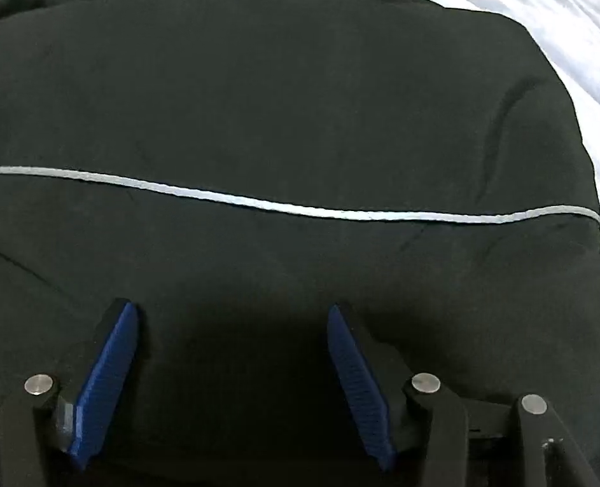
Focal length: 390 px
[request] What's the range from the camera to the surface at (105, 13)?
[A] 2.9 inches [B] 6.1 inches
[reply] B
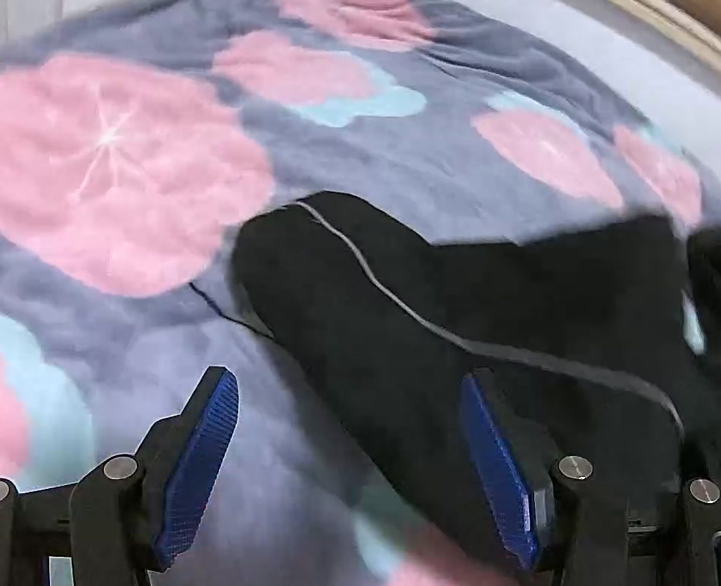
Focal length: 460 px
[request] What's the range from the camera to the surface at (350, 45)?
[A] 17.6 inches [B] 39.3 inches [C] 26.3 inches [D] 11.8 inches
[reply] C
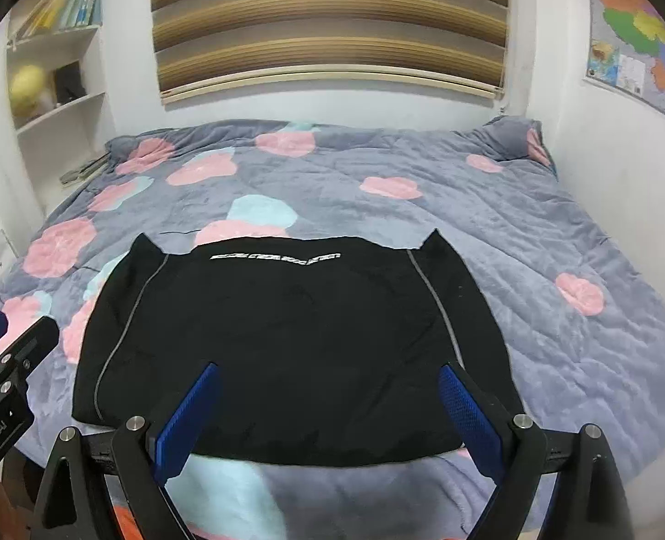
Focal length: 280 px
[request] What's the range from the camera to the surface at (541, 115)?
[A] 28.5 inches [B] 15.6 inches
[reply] A
